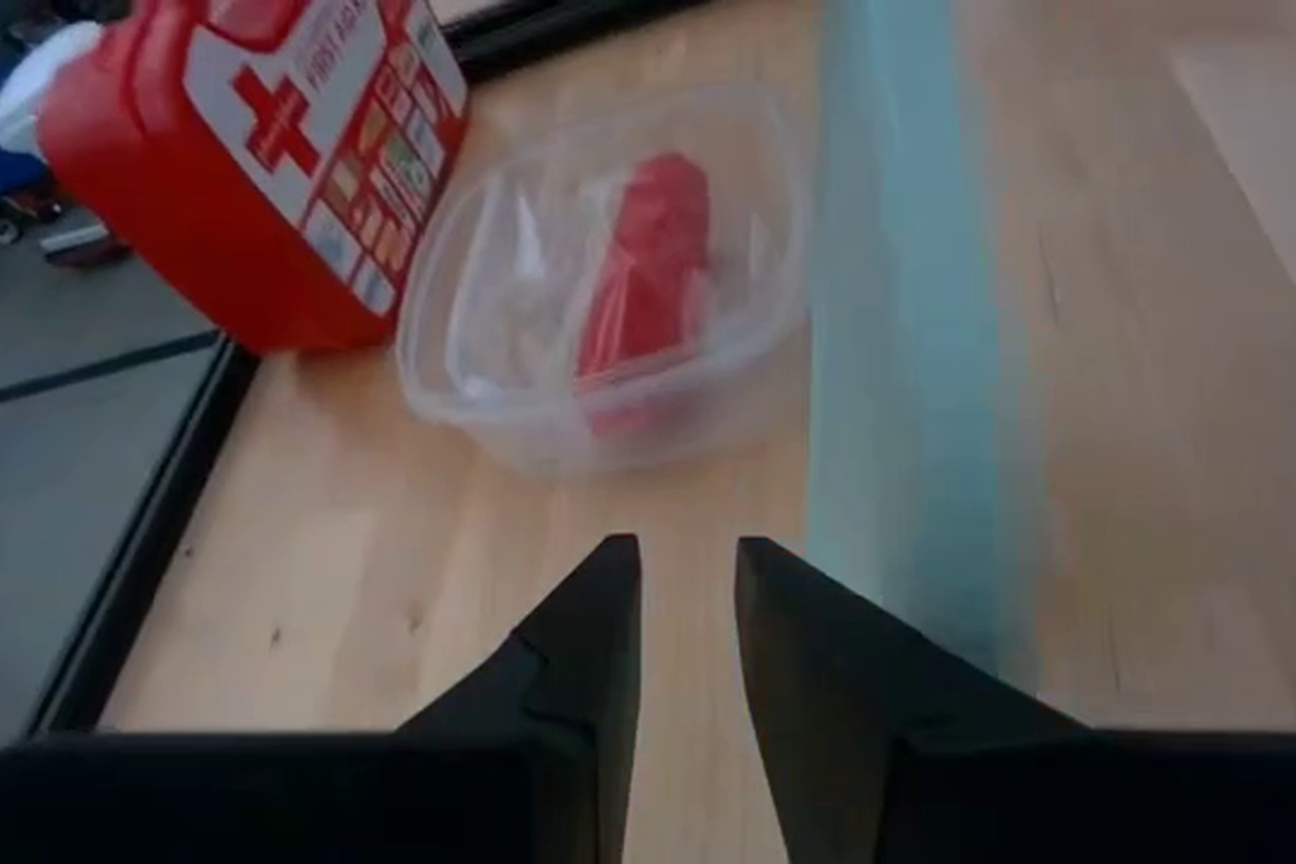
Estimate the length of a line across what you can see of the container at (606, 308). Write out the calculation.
Physical size ~ 17.1 cm
Edge pixels: (401, 330), (801, 250)
Size in the image = sqrt((801 - 401)**2 + (330 - 250)**2) = 408 px
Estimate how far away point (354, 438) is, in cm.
38.4
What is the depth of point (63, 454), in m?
2.08
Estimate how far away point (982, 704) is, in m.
0.06
